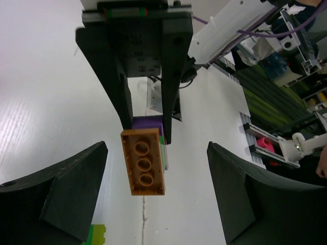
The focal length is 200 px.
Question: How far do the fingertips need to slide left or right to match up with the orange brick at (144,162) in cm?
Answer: That's 1.2 centimetres left.

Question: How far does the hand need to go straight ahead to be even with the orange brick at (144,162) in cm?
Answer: About 0.7 centimetres.

